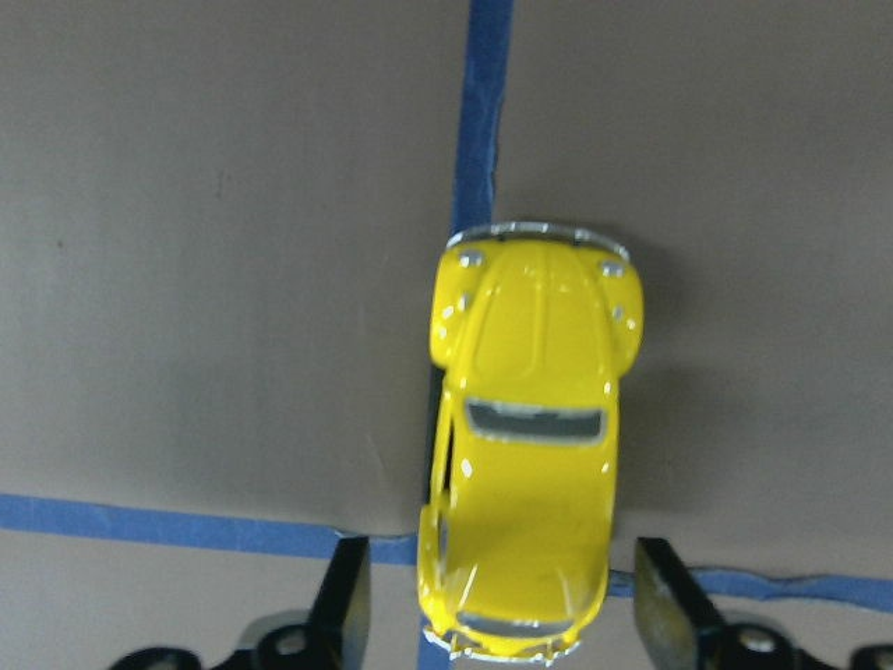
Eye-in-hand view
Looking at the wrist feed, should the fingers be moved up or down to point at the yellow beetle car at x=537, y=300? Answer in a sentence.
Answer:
In the camera picture, the vertical way to aim at the yellow beetle car is up.
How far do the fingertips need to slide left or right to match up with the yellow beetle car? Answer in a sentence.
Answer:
Measured left/right from the fingertips, the yellow beetle car sits 0.7 centimeters to the right.
